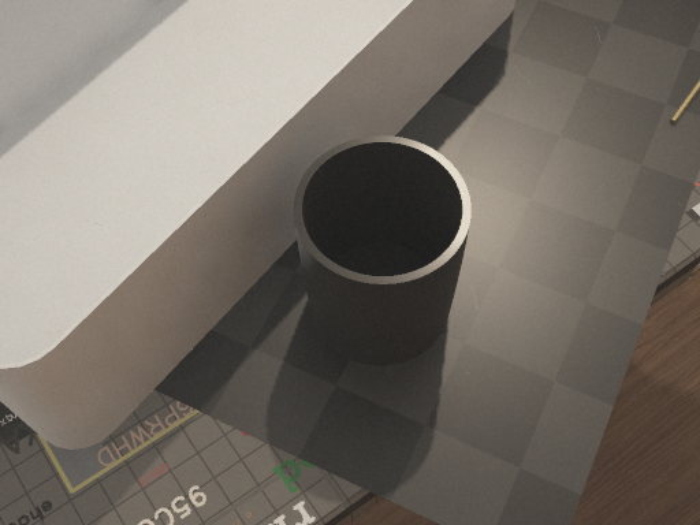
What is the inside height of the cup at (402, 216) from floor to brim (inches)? 2.8
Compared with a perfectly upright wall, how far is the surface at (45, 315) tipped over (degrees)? 90
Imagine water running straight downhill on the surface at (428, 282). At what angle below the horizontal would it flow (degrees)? 90
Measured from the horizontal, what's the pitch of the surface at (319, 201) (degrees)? 89
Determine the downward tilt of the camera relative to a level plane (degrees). 60
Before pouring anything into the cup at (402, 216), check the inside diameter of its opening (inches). 2.3
